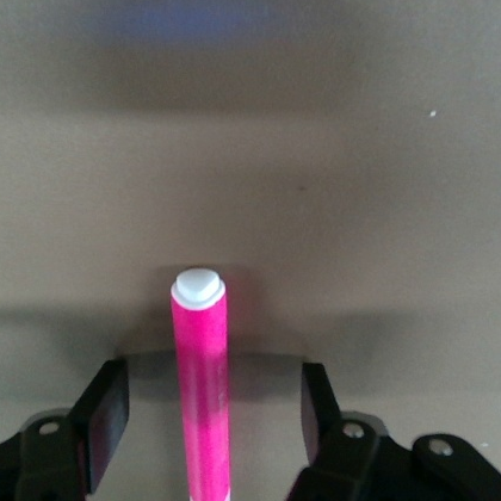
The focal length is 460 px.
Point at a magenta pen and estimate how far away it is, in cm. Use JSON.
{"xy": [198, 292], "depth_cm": 12.9}
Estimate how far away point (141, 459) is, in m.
0.172
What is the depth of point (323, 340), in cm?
15.0
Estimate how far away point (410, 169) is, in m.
0.125
